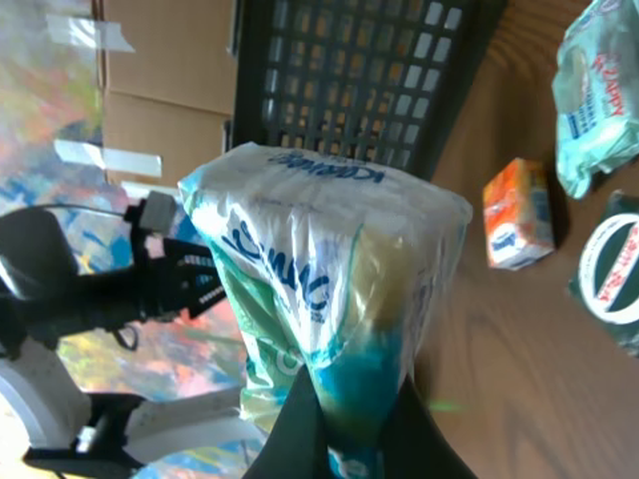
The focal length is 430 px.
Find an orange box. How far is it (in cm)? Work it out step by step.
Location: (518, 218)
Edge pixels: (511, 162), (522, 266)
Apparent size = √((522 − 511)² + (266 − 162)²) = 105 px
Actual size ≈ 8.0 cm
Depth = focal length × actual size / apparent size = 430 × 8.0 / 105 = 32.8 cm
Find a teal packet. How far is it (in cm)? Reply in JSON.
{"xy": [613, 117], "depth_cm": 23.6}
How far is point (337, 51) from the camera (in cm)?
47.3
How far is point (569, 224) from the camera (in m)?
0.297
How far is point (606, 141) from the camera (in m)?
0.241
